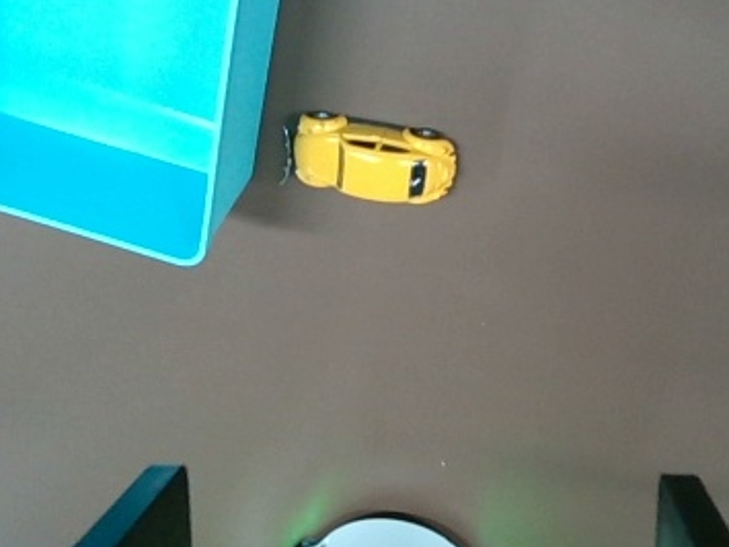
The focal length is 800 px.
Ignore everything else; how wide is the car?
About 5.1 cm across.
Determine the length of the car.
11.4 cm end to end.
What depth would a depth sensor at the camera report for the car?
I'd estimate 49.7 cm.
